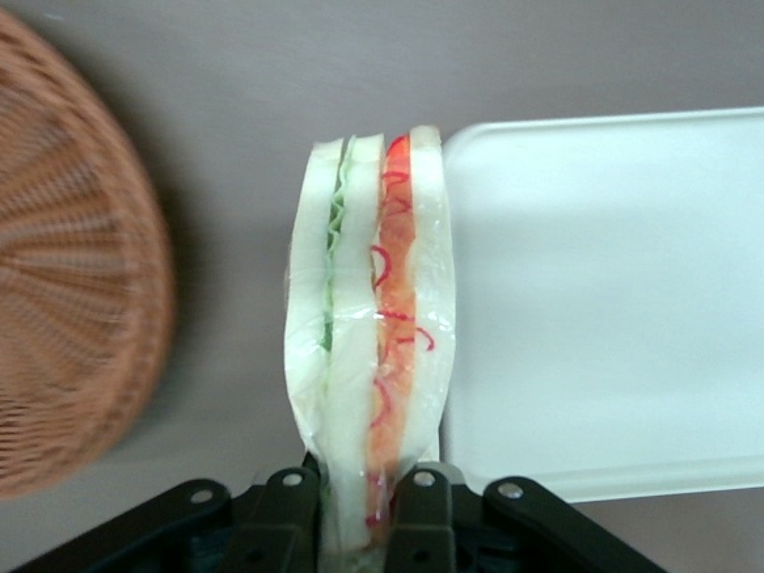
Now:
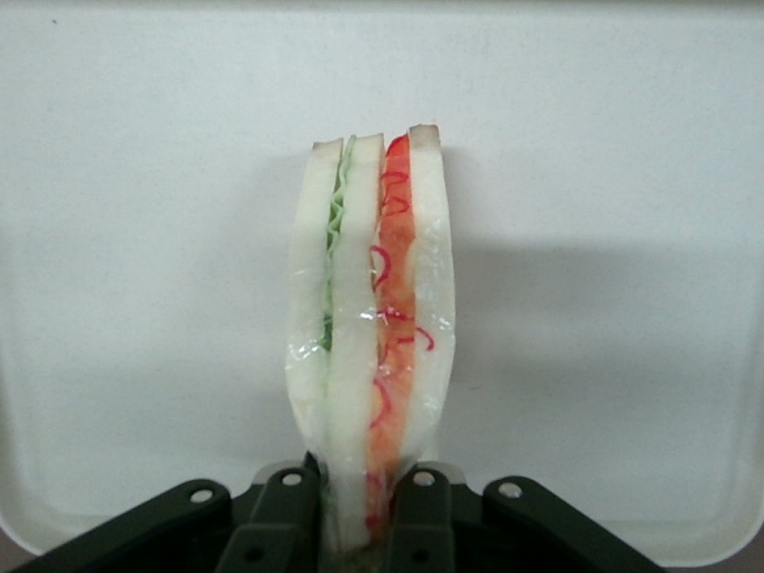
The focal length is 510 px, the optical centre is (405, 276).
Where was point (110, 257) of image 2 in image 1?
[541, 297]
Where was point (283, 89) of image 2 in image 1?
[671, 177]
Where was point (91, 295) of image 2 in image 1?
[524, 324]
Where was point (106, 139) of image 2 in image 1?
[549, 218]
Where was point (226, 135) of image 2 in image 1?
[629, 210]
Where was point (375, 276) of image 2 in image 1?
moved
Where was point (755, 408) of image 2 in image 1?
out of view
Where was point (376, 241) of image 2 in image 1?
moved
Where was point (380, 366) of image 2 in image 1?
moved
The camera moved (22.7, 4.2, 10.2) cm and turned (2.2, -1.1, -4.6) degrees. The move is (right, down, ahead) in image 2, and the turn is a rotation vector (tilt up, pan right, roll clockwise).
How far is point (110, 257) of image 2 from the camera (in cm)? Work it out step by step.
Match in image 1: (541, 297)
Lens distortion: small
Corrected for the turn = (541, 297) rotated by (-2.2, 1.1, 4.6) degrees = (549, 328)
Shift in x = 549 - 110 = 439 px
Pixels from centre = 549 - 405 = 144 px
Depth = (focal length * move right - pixels from centre * move ahead) / shift = (510 * 22.7 - 144 * 10.2) / 439 = (11577 - 1468.8) / 439 = 10108.2 / 439 = 23.0 cm
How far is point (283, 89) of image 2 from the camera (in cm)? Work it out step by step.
Match in image 1: (671, 177)
Lens distortion: small
Corrected for the turn = (671, 177) rotated by (-2.2, 1.1, 4.6) degrees = (688, 218)
Shift in x = 688 - 283 = 405 px
Pixels from centre = 688 - 405 = 283 px
Depth = (focal length * move right - pixels from centre * move ahead) / shift = (510 * 22.7 - 283 * 10.2) / 405 = (11577 - 2886.6) / 405 = 8690.4 / 405 = 21.5 cm
